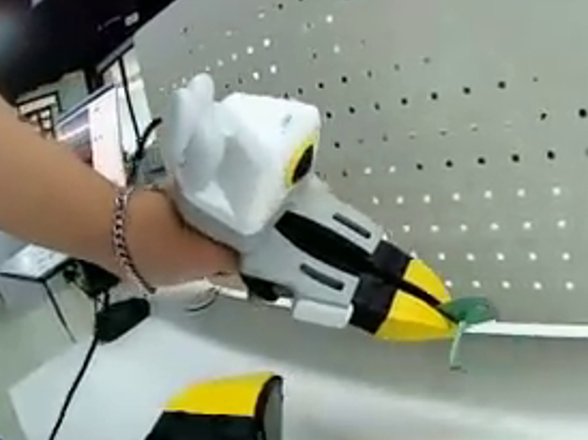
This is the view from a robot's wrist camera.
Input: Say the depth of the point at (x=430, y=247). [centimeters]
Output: 36.2 cm
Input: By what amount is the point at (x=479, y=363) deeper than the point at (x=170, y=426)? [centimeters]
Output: 22.9 cm
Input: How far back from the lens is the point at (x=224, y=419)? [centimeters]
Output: 9.9 cm
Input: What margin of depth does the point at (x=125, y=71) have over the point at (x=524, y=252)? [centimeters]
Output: 567.0 cm
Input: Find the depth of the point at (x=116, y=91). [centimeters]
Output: 83.4 cm
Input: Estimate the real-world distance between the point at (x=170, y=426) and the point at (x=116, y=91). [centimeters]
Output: 85.8 cm
